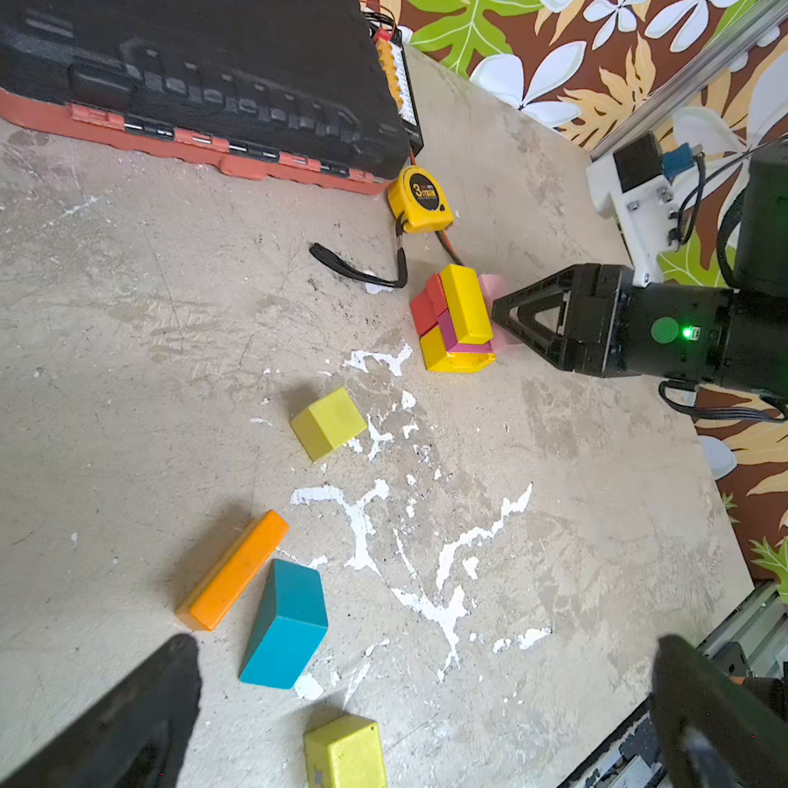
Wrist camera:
From the viewpoint of someone looking back toward the camera, is the yellow cube at 344,751 left of the orange bar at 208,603? Answer: yes
Which way should the camera turn, right or left, for the orange bar to still be visible after whatever is at the centre of the current view has left the frame? Answer: left
After mirroring the image left-to-right, which would appear higher, the yellow cube at 344,751 or the orange bar? Answer: the orange bar
